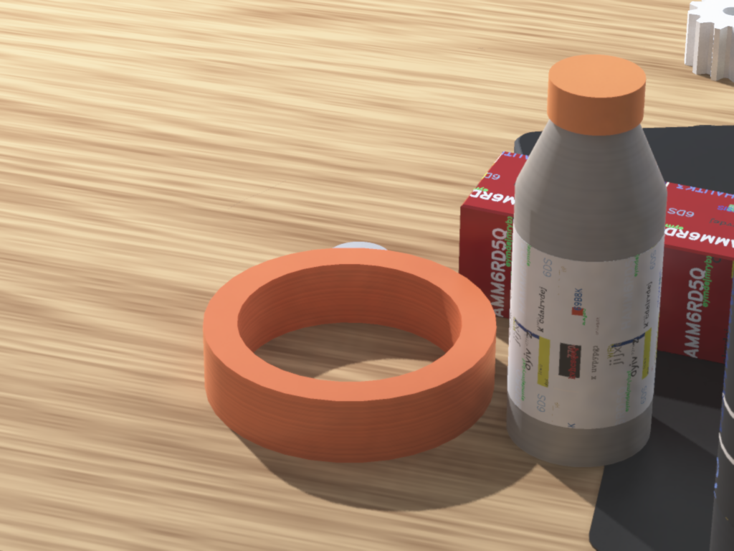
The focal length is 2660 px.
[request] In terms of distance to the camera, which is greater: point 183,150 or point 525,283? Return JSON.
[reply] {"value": "point 183,150"}
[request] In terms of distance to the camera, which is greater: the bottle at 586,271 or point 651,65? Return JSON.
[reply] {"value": "point 651,65"}
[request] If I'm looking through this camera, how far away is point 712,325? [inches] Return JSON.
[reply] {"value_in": 35.9}
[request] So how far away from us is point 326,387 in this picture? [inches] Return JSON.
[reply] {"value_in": 34.0}
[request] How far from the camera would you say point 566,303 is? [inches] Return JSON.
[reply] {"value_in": 32.9}
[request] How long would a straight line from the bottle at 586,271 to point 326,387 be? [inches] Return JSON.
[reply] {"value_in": 3.8}
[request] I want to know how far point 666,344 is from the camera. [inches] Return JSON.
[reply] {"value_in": 36.4}
